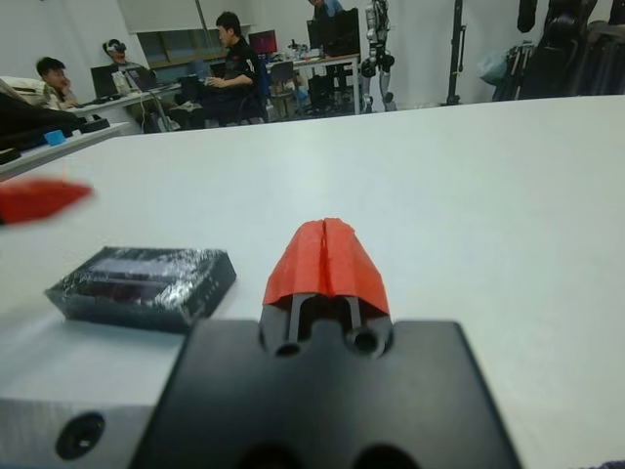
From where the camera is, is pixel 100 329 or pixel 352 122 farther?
pixel 352 122

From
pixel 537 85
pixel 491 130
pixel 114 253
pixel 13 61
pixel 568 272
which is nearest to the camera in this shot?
pixel 568 272

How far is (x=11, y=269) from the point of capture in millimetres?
279

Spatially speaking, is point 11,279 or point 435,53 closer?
point 11,279

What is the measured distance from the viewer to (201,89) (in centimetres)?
214.8

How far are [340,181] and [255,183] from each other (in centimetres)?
11.0

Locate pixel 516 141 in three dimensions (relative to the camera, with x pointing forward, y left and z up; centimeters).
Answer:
(36.5, -24.4, 14.1)

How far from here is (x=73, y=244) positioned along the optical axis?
0.302m

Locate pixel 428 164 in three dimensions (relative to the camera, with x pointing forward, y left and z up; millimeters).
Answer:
(343, -125, 104)

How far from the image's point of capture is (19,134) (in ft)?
2.533

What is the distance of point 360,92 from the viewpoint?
2.345 m

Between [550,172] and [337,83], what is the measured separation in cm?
277.0

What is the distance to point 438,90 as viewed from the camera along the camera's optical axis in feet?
7.729

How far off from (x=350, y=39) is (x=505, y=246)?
8.468 feet

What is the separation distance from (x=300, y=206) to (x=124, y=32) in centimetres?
342.6

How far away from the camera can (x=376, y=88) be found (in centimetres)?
222.0

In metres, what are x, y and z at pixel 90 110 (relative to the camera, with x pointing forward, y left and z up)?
(1.506, 1.215, 0.745)

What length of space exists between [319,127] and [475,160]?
0.318 metres

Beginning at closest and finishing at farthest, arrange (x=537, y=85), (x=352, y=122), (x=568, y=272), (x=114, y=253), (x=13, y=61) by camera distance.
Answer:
(x=568, y=272) → (x=114, y=253) → (x=352, y=122) → (x=537, y=85) → (x=13, y=61)

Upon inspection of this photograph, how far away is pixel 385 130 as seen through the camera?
484 mm

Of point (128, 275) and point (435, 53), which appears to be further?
point (435, 53)

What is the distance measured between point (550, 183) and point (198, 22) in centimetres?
389.7

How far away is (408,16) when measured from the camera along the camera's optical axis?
7.055 ft
